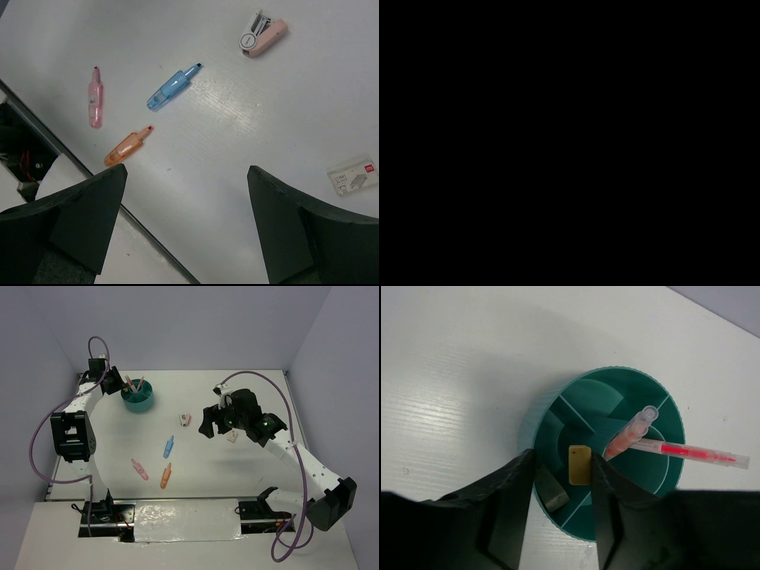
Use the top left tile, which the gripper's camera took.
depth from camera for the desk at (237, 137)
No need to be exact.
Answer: That's 14 in.
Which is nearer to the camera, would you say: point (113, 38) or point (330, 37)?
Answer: The nearer one is point (330, 37).
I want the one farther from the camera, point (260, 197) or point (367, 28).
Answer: That would be point (367, 28).
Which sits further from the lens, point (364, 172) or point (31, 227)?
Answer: That would be point (364, 172).
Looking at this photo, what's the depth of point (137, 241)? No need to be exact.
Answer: It's 16 in away.
